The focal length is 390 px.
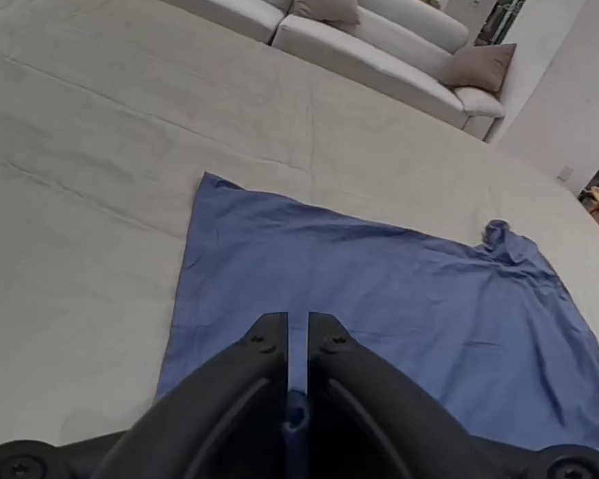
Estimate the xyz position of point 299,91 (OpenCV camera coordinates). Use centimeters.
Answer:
(0.1, -32.7, 81.9)

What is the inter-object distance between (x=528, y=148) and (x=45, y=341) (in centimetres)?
232.4

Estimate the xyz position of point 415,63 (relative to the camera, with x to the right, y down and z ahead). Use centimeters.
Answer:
(75.3, -109.6, 222.2)

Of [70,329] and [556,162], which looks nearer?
[70,329]

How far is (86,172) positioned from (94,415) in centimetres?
27.1

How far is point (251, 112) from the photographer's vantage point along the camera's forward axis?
651 millimetres

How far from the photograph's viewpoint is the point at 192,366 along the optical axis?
0.314 metres

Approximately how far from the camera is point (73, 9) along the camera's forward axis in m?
0.662

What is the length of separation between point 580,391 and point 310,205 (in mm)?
502

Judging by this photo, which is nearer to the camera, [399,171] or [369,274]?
[369,274]

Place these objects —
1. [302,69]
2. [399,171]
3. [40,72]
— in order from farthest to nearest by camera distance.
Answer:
[302,69]
[399,171]
[40,72]

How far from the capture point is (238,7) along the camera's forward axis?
69.37 inches

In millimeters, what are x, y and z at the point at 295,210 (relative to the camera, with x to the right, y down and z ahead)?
(-6, -38, 504)

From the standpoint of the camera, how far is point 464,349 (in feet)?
1.480

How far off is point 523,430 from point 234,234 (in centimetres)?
41.8

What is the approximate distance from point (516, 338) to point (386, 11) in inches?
90.32

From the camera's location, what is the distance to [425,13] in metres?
2.153

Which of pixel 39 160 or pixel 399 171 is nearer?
pixel 39 160

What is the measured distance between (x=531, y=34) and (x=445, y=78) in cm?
60.4

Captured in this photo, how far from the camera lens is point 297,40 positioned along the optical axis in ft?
5.909

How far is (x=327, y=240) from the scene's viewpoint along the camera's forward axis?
1.617 feet

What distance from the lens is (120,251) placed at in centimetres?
35.6

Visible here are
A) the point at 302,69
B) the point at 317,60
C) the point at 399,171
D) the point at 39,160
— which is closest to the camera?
the point at 39,160
